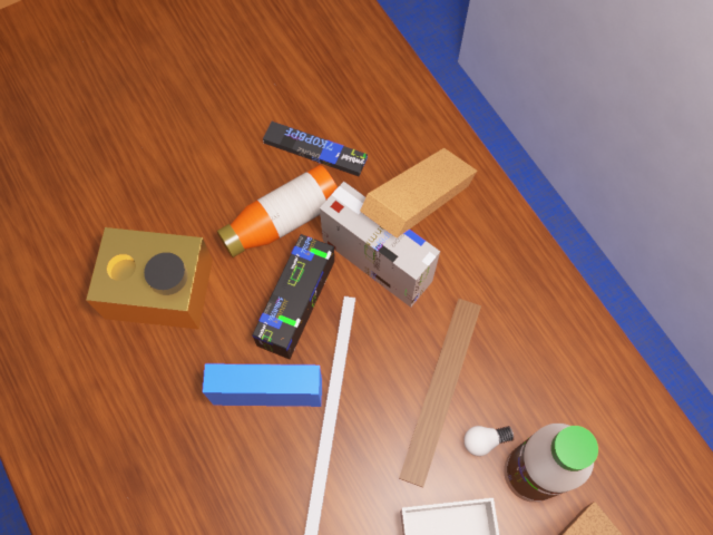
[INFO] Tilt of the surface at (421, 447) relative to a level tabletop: 0°
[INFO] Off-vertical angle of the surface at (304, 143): 90°
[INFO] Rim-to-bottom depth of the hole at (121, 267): 12 mm
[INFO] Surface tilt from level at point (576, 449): 0°
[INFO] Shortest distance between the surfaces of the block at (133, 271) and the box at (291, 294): 58 mm
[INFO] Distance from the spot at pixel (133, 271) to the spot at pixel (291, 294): 145 mm
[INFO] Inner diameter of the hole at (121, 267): 25 mm
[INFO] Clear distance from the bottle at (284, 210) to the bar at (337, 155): 18 mm
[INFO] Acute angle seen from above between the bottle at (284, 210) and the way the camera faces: 57°
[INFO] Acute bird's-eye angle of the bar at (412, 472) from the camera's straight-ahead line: 20°
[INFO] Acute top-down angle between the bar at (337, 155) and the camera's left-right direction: 22°
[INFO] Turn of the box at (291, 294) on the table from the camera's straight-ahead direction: 22°
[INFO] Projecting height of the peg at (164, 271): 14 mm
